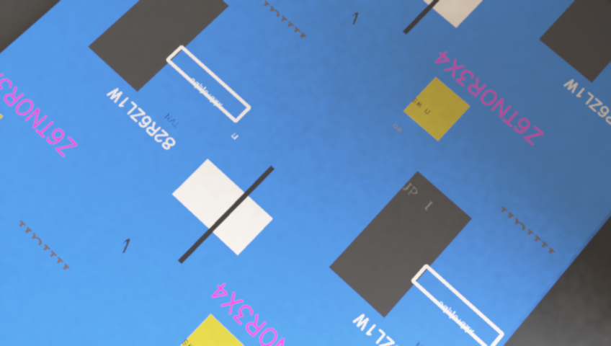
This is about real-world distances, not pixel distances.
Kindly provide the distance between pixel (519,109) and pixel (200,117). 90 millimetres.
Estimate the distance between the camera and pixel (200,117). 237 millimetres.
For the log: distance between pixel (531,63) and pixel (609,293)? 70 millimetres.
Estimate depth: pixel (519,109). 243 millimetres.
